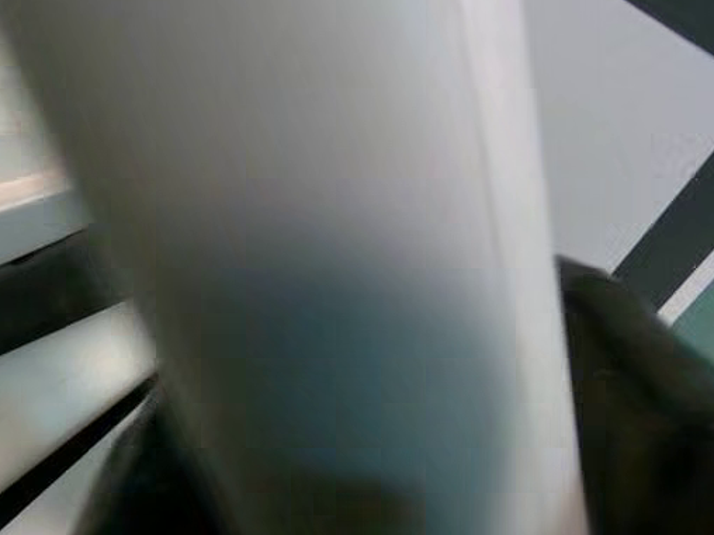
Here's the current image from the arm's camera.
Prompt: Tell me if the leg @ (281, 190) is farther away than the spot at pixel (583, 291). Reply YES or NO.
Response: NO.

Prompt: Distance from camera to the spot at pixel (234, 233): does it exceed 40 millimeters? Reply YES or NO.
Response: YES.

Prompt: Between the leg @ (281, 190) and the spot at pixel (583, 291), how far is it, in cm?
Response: About 4.3 centimeters.

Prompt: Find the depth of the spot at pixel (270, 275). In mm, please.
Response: About 54 millimeters.

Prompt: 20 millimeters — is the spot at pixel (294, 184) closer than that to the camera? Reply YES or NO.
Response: NO.

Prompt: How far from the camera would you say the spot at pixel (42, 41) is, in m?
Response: About 0.046 meters.

